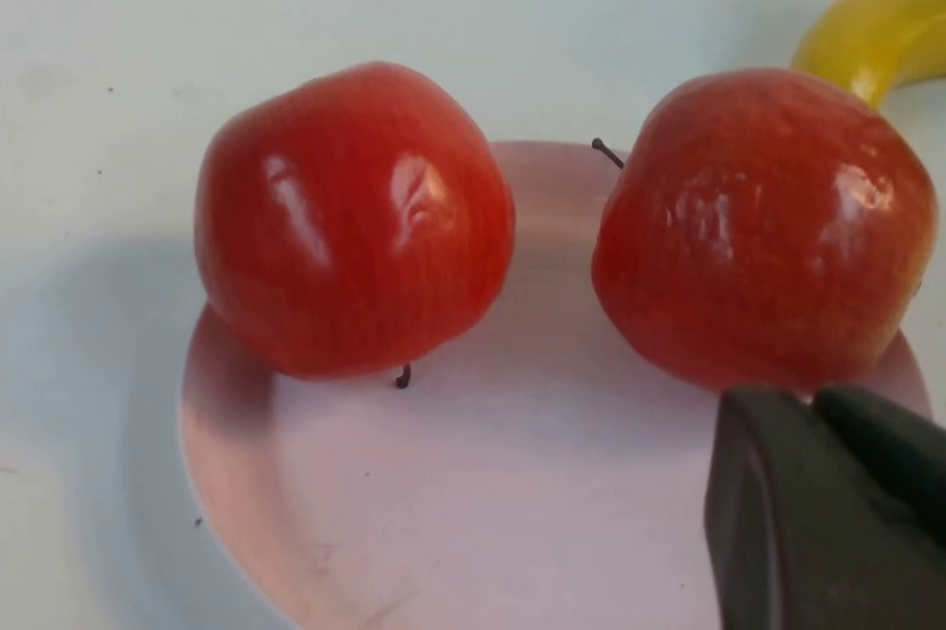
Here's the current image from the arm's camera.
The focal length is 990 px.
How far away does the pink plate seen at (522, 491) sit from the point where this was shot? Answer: The camera is 0.246 m from the pink plate seen at (522, 491).
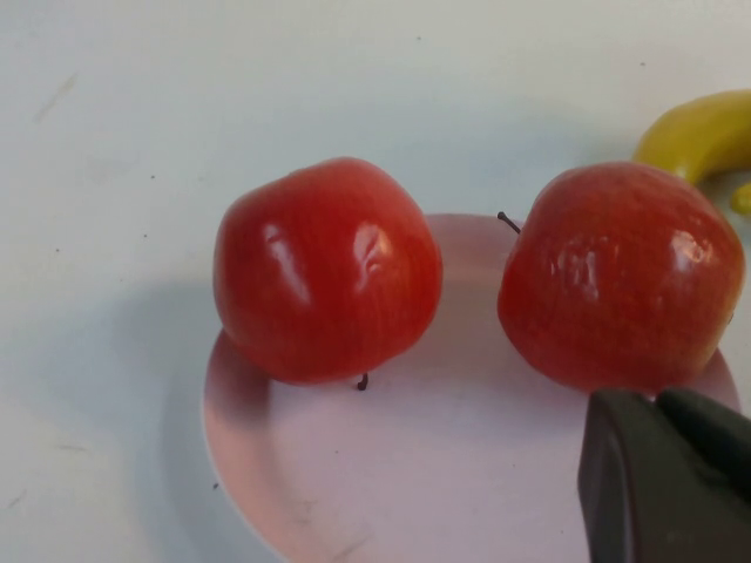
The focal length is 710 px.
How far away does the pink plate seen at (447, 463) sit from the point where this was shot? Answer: The camera is 0.246 m from the pink plate seen at (447, 463).
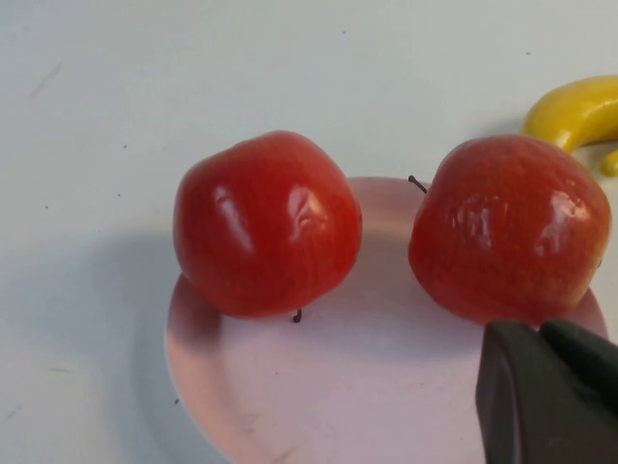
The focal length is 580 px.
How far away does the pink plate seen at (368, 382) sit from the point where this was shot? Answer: The camera is 0.246 m from the pink plate seen at (368, 382).
